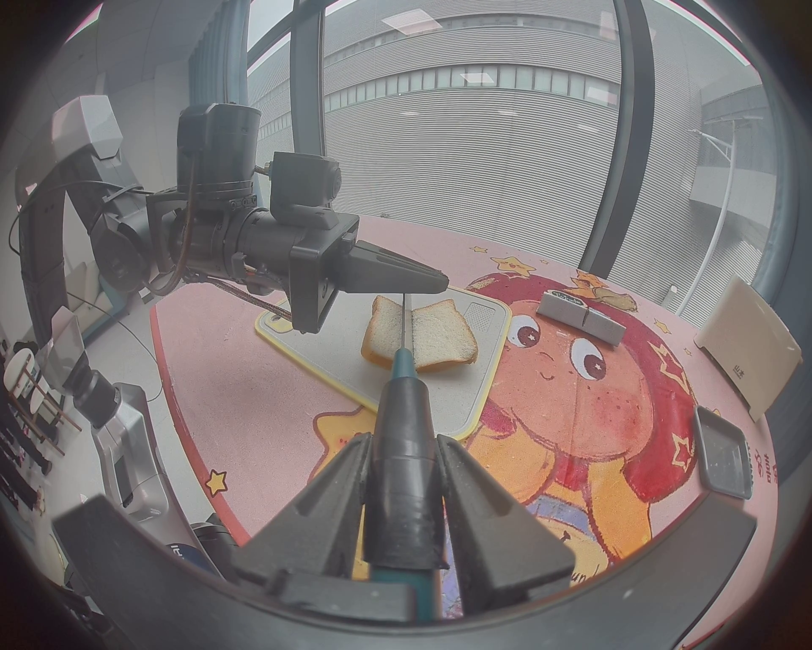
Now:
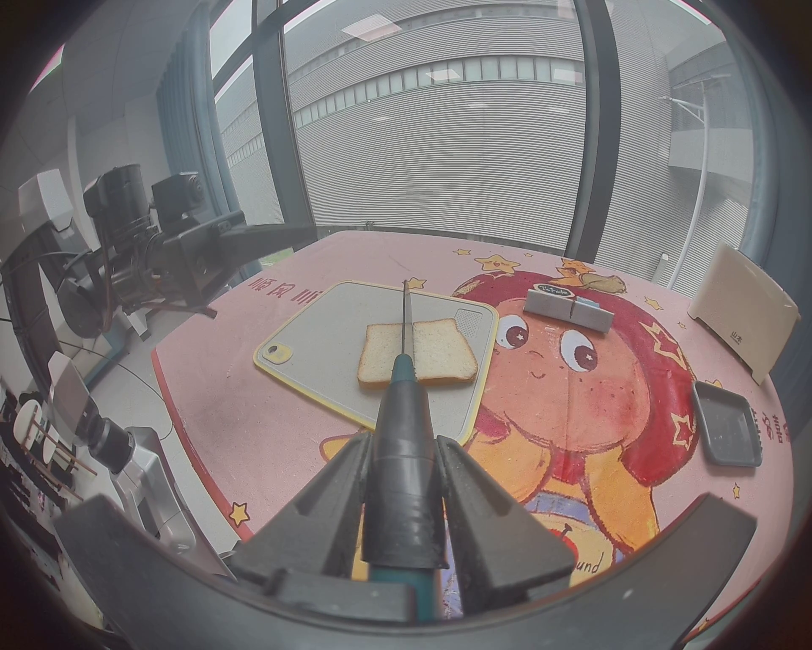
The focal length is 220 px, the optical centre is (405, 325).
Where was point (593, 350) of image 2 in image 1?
[603, 360]
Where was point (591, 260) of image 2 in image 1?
[604, 278]
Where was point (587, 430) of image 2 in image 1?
[592, 437]
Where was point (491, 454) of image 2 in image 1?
[495, 449]
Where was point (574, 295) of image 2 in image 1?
[586, 305]
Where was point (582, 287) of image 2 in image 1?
[595, 300]
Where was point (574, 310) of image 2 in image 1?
[587, 319]
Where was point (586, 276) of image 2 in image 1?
[600, 290]
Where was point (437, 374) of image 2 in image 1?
[446, 360]
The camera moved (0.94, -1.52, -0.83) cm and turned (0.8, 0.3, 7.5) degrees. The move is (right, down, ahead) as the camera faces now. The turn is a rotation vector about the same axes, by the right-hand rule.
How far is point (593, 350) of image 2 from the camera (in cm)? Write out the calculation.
Match in image 1: (603, 360)
Lens distortion: too large to triangulate
Depth by eye ~ 20.6 cm
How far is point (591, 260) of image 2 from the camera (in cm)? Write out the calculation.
Match in image 1: (604, 278)
Lens distortion: too large to triangulate
Depth by eye ~ 56.1 cm
